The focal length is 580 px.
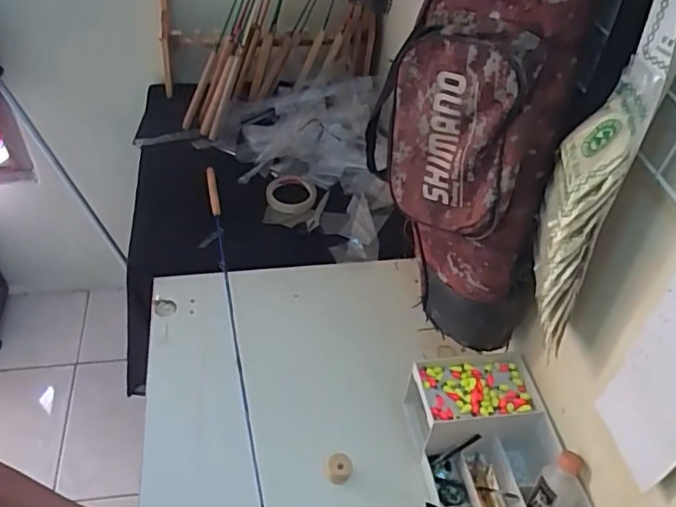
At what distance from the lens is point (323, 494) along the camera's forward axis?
2.357ft

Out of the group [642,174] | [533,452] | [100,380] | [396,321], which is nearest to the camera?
[642,174]

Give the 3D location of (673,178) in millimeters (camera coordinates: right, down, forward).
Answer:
(286, -64, 513)

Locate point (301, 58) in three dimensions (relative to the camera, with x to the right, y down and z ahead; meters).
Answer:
(-0.081, -0.431, 1.268)

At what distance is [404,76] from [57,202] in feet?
3.788

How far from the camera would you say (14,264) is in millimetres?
1608

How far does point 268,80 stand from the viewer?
132.1 cm

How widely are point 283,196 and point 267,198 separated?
0.102ft

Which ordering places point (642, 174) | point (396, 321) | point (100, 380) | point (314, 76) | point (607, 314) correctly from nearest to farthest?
point (642, 174) < point (607, 314) < point (396, 321) < point (314, 76) < point (100, 380)

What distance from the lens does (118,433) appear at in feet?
5.271

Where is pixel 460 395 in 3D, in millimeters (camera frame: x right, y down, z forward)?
(154, 180, 737)

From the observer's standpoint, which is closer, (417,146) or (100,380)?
(417,146)

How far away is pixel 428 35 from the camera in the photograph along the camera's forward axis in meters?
0.586

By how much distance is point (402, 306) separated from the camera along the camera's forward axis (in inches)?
36.02

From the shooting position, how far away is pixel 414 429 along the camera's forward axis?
2.576 feet

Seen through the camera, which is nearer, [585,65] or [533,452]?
[585,65]

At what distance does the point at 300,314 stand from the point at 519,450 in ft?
1.201

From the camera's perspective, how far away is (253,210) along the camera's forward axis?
41.51 inches

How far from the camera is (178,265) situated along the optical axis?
96.4 cm

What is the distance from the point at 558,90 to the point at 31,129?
46.70 inches

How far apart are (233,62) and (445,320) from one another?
68.7cm

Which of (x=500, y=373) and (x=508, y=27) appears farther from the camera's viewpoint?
(x=500, y=373)

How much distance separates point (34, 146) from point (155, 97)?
1.057 ft
